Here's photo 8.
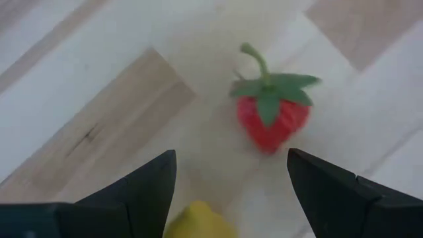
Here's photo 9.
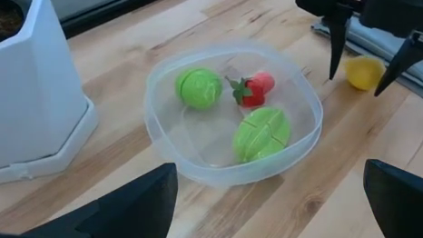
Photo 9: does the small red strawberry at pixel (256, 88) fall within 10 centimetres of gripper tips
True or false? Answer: False.
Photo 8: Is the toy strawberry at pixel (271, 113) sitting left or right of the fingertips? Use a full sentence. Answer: To line up with the toy strawberry at pixel (271, 113), the gripper must shift right.
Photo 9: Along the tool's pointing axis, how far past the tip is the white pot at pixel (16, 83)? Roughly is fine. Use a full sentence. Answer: Projected onto the approach axis, the distance from the fingertips to the white pot at pixel (16, 83) comes to 12 centimetres.
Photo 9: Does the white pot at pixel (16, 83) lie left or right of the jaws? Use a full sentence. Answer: To line up with the white pot at pixel (16, 83), the gripper must shift left.
